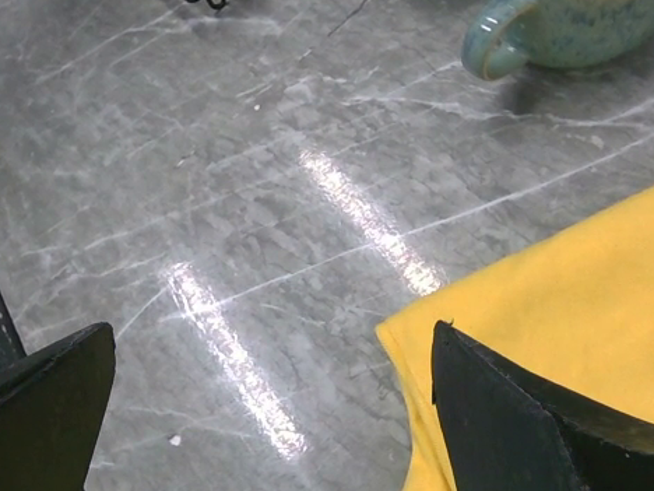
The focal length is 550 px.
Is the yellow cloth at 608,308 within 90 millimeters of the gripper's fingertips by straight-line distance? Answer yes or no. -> no
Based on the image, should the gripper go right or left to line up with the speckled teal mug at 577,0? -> right
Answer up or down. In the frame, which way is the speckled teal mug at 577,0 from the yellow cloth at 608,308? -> up
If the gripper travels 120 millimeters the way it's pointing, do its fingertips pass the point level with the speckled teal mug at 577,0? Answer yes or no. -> no
